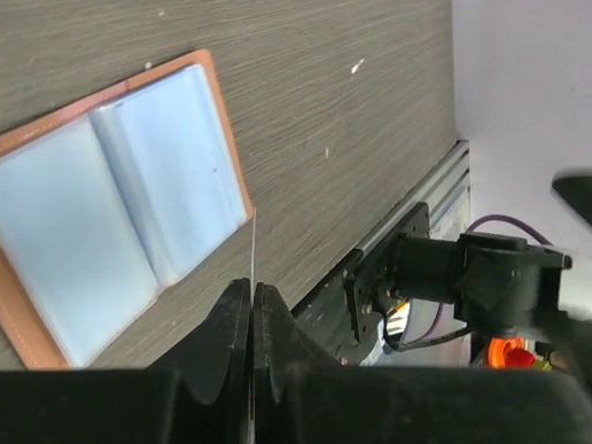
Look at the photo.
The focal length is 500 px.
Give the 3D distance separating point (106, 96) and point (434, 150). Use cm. 48.2 cm
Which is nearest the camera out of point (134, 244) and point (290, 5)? point (134, 244)
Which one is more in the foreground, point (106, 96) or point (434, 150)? point (106, 96)
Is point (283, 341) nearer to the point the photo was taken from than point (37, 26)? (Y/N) Y
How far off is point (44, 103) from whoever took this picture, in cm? 19.6 cm
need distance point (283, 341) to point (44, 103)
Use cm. 16.0 cm
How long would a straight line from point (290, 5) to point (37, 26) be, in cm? 19.2 cm
